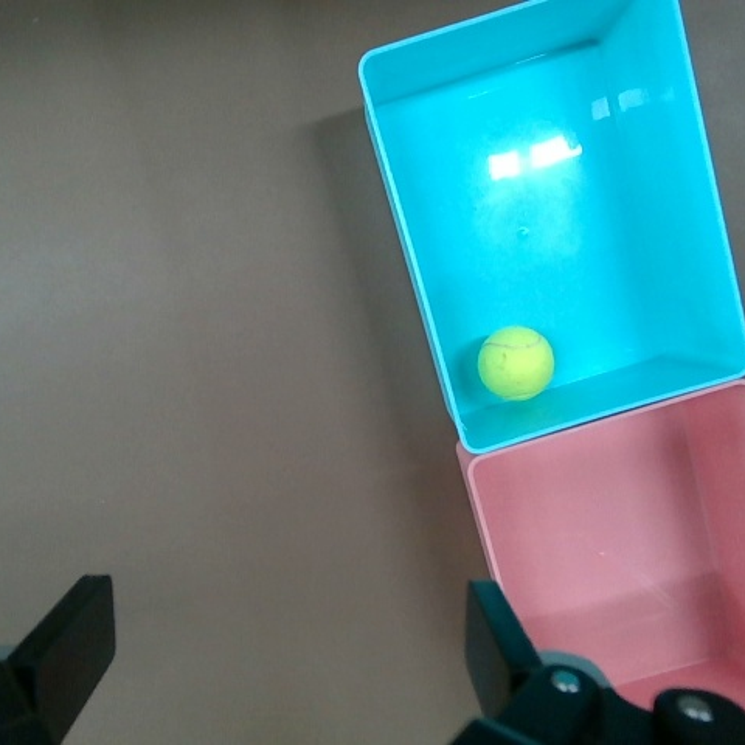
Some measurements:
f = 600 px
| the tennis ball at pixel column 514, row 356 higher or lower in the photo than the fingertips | higher |
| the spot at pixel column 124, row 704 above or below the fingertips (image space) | below |
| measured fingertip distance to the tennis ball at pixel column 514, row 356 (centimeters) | 39.7 |
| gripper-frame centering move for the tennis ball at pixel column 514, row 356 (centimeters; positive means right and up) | [16.9, 3.5] |
